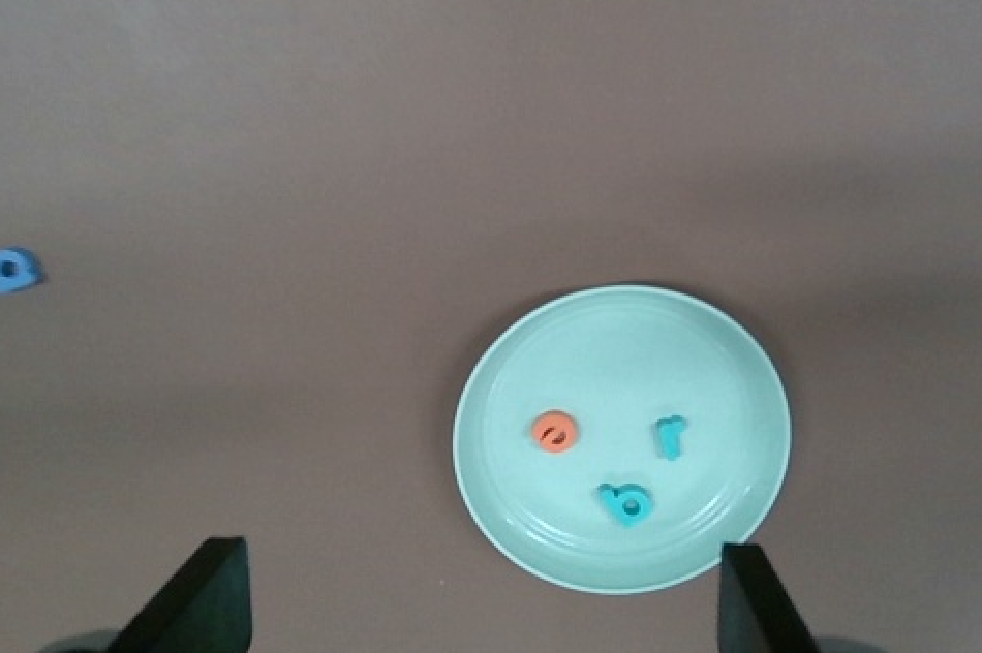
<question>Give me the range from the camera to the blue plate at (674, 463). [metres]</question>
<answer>I'd estimate 0.492 metres.</answer>
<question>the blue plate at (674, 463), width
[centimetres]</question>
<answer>Around 19.6 centimetres across.</answer>
